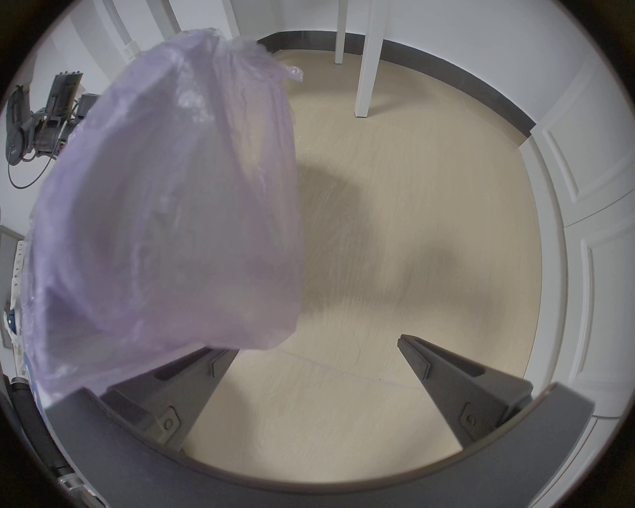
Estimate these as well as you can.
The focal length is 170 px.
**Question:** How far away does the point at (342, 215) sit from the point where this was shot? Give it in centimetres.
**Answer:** 26.8

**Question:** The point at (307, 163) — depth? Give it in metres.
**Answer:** 0.293

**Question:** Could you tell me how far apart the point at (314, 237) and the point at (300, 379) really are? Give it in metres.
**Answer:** 0.212

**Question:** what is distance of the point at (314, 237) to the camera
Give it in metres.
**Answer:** 0.262

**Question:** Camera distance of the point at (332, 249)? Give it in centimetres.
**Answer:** 25.6

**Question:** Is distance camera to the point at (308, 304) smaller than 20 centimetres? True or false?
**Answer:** false

